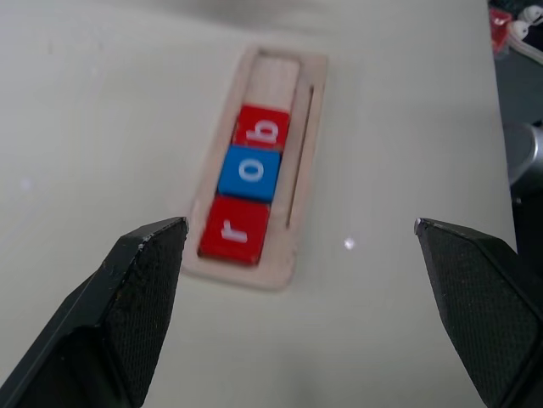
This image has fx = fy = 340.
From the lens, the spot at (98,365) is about 5.9 centimeters away.
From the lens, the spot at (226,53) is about 23.8 centimeters away.
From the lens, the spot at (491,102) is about 23.4 centimeters away.
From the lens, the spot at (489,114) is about 22.9 centimeters away.
